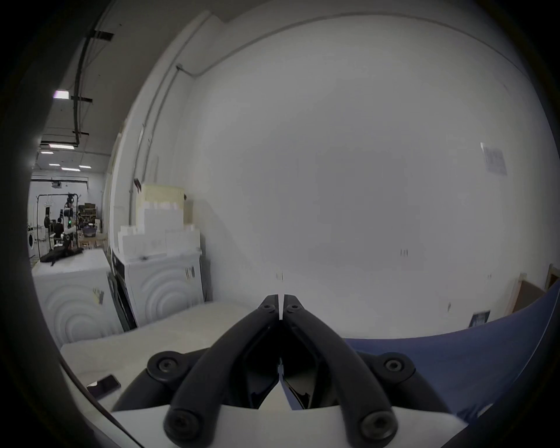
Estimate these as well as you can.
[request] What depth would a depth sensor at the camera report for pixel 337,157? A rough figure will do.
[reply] 764 millimeters
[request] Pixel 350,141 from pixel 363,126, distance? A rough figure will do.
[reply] 117 millimeters
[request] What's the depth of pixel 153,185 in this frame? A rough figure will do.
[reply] 937 millimeters
